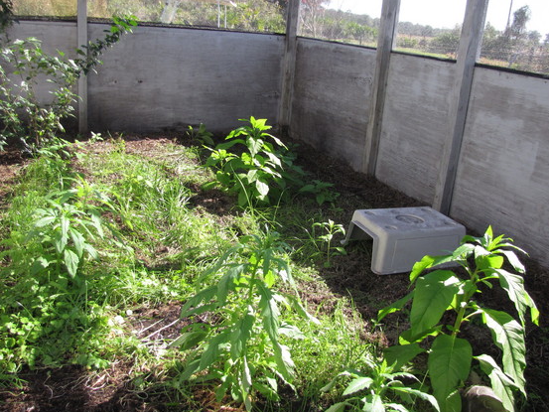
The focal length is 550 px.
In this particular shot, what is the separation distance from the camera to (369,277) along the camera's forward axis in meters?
3.71

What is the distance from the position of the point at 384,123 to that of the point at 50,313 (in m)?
3.68

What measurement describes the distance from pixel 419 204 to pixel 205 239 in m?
2.10

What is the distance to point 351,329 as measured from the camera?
3031mm

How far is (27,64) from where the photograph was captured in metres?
5.25

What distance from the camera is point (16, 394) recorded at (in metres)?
2.33

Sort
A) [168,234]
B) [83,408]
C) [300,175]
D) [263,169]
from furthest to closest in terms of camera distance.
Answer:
[300,175]
[263,169]
[168,234]
[83,408]

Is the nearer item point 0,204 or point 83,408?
point 83,408

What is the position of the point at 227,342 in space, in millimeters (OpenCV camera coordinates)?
(-191, 555, 2257)

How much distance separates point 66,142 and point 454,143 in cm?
361

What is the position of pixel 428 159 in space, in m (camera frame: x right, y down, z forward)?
(1.34, -0.41, 4.85)

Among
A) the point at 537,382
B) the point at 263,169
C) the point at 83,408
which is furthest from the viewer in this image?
the point at 263,169

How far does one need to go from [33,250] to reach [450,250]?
8.80ft

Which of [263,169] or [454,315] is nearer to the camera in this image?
[454,315]

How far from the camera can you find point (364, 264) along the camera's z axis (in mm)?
3890

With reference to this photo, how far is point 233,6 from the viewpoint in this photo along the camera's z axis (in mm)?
7084

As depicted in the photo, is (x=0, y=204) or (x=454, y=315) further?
(x=0, y=204)

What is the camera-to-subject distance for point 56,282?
3032 mm

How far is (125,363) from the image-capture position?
2.63 meters

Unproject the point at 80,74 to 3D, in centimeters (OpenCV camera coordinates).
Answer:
(-218, -148, 618)

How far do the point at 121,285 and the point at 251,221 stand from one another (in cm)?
140

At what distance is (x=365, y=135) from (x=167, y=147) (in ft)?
7.30

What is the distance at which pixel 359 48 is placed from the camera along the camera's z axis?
5.72 meters
